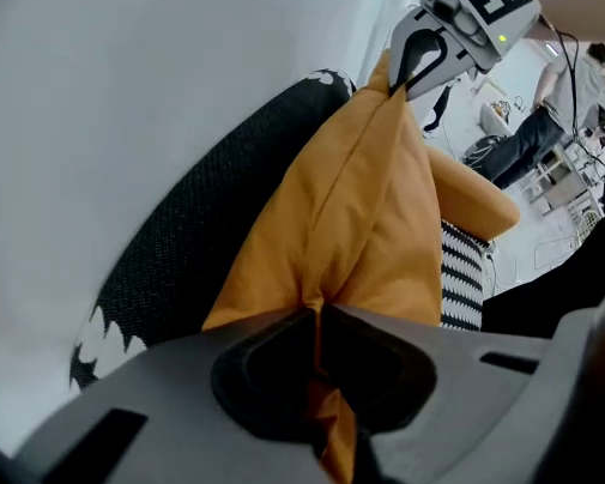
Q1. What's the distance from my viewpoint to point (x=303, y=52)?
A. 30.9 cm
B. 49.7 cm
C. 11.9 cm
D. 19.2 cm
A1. D. 19.2 cm

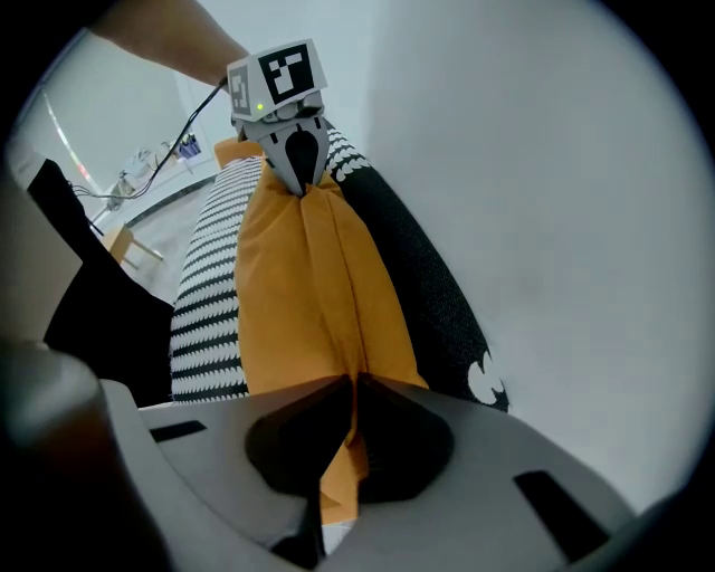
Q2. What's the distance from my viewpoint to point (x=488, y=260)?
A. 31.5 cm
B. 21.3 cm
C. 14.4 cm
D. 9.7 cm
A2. C. 14.4 cm

